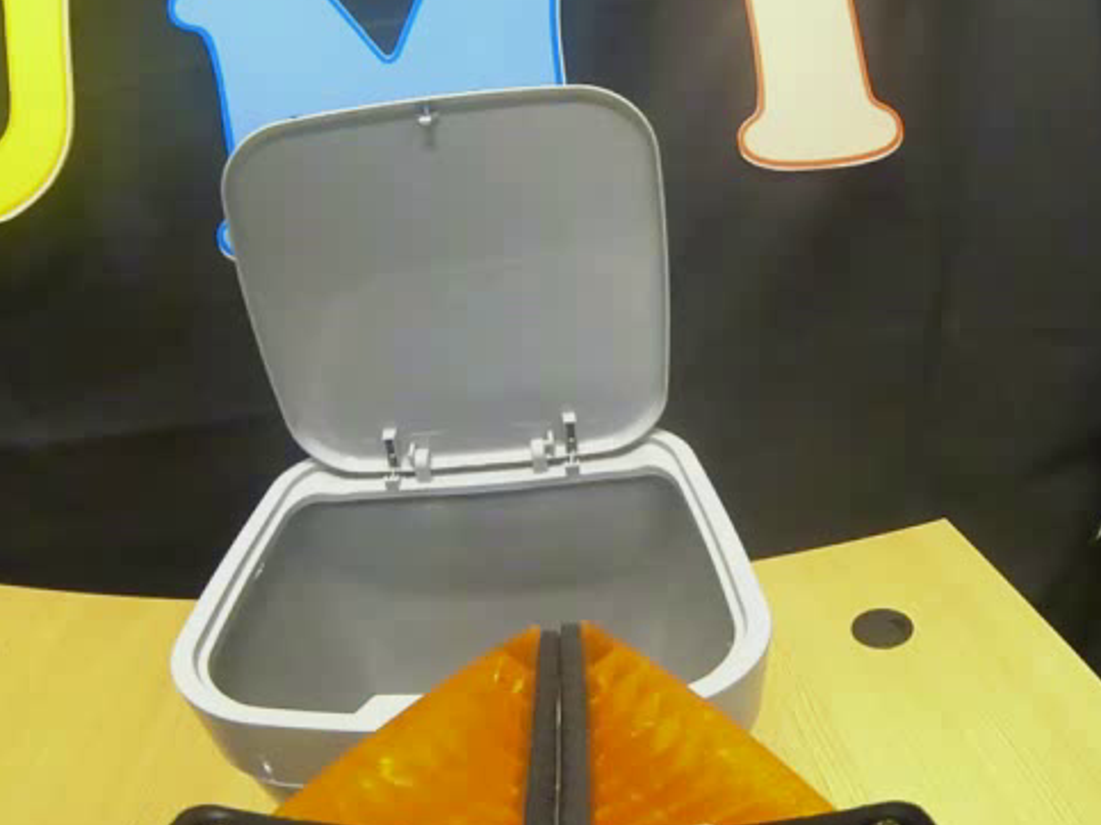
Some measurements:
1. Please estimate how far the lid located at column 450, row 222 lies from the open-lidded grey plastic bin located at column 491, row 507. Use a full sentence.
The segment joining the lid located at column 450, row 222 and the open-lidded grey plastic bin located at column 491, row 507 has a length of 6.5 inches.
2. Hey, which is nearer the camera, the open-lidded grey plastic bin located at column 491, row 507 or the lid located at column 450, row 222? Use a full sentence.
Of the open-lidded grey plastic bin located at column 491, row 507 and the lid located at column 450, row 222, the camera is closer to the lid.
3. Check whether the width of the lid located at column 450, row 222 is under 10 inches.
yes
